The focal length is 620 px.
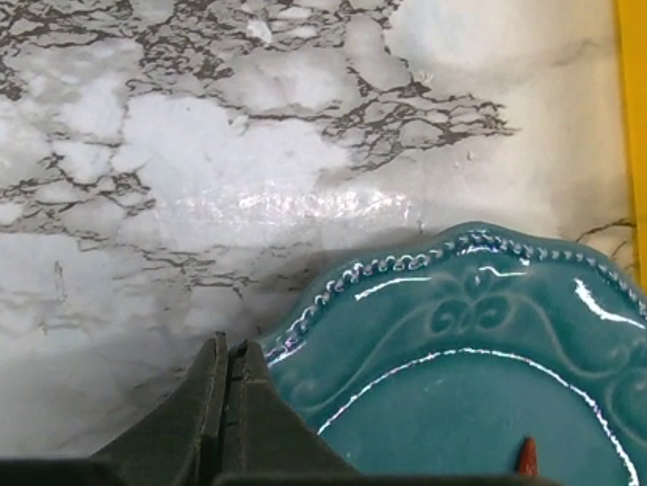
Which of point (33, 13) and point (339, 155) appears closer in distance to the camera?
point (33, 13)

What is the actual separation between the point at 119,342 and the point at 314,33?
10.3 centimetres

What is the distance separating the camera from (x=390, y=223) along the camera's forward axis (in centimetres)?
19.4

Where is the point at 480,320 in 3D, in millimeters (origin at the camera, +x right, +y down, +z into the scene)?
(45, 23, 182)

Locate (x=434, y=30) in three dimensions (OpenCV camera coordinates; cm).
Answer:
(3.4, -6.6, 19.9)

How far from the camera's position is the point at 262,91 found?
0.572 feet

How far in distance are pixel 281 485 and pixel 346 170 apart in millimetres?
158

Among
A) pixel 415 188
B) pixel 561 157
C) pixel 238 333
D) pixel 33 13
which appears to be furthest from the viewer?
pixel 561 157

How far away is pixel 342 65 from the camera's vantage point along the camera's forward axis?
18.5 centimetres

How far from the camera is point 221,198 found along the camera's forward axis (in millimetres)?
170

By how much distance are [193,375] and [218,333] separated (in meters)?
0.053

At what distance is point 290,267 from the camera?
0.588 ft

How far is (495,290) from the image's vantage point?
0.592ft

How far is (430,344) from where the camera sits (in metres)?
0.177

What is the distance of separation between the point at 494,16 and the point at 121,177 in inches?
5.17

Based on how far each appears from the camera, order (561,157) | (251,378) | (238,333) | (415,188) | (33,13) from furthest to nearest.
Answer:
(561,157) → (415,188) → (238,333) → (33,13) → (251,378)

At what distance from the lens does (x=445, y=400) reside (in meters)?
0.182

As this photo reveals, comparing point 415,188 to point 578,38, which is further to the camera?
point 578,38

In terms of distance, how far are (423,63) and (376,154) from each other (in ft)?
0.108

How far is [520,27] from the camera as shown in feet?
0.700

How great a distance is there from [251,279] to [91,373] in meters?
0.051

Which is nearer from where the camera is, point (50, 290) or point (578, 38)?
point (50, 290)

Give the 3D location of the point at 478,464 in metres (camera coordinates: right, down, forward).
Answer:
(0.047, 0.068, 0.189)
